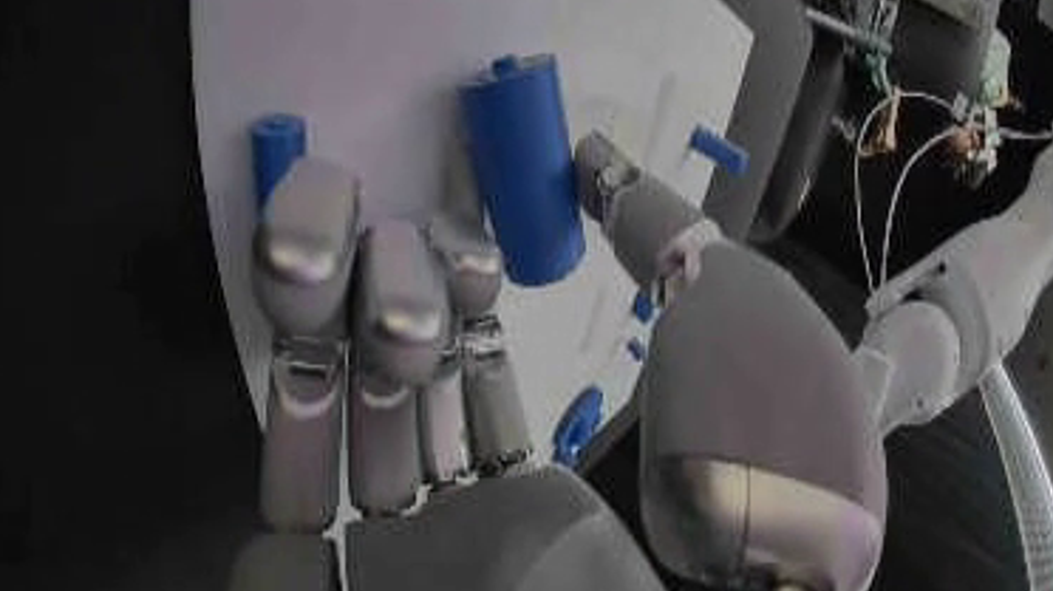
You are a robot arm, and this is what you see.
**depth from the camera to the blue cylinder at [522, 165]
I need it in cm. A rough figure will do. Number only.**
12

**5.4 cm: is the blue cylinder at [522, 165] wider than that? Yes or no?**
No.

